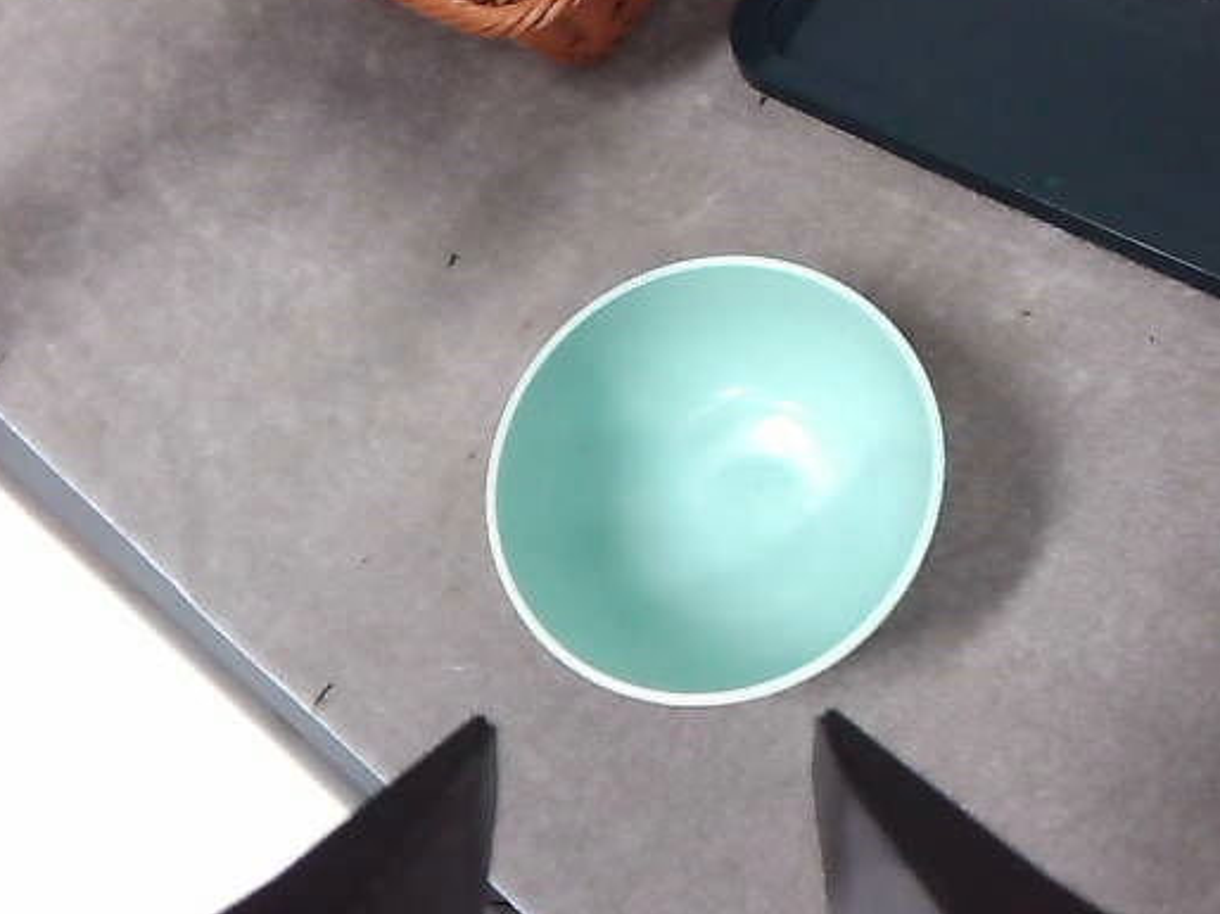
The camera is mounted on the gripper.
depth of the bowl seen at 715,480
32.9 cm.
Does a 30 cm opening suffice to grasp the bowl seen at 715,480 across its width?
Yes.
